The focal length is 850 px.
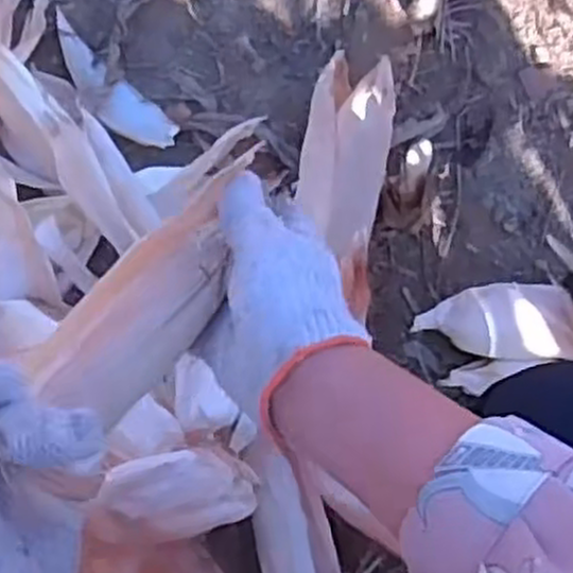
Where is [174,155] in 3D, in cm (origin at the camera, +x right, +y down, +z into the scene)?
(-10.5, -12.4, 80.2)

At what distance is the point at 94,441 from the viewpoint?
393 mm

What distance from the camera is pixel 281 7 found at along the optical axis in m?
0.838

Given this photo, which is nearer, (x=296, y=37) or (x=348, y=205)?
(x=348, y=205)

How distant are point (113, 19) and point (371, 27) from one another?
0.254 meters

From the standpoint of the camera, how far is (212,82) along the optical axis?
81.3cm

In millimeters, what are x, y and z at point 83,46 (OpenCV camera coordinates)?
(-197, -233, 823)

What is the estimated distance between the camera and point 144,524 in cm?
61.5

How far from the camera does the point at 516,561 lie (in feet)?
1.092

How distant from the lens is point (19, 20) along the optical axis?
2.600 feet

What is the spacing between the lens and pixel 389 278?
78.4cm

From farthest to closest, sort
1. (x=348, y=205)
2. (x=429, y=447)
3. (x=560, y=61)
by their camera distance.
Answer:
(x=560, y=61) > (x=348, y=205) > (x=429, y=447)

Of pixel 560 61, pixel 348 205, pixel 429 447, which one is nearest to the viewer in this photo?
pixel 429 447

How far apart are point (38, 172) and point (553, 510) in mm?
605

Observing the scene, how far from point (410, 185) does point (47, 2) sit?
1.243 ft

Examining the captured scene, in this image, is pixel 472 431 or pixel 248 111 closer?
pixel 472 431

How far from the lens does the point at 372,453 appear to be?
36.8 cm

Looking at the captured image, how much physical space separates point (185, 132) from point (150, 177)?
9.3 cm

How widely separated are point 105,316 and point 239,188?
96mm

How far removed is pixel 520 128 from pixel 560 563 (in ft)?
1.837

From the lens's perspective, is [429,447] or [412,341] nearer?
[429,447]

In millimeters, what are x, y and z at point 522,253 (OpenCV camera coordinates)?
(217, -31, 778)

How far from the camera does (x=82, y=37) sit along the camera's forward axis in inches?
32.48
